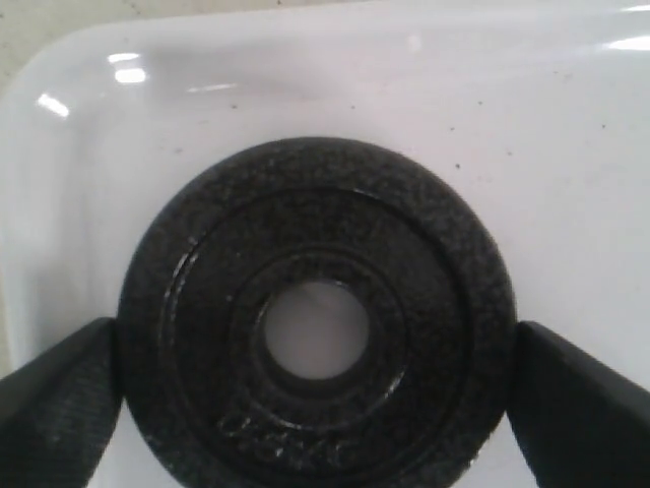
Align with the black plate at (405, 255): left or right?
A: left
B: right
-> B
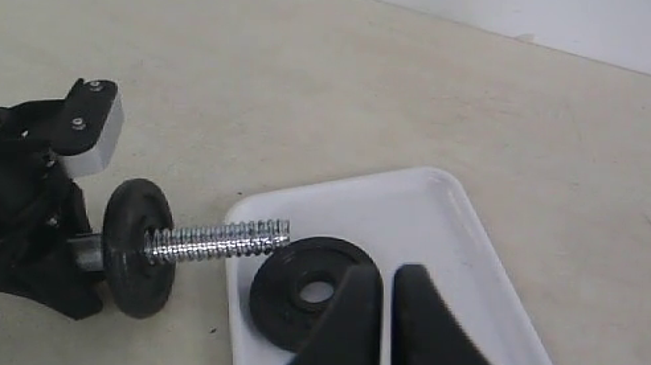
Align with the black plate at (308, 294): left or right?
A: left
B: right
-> A
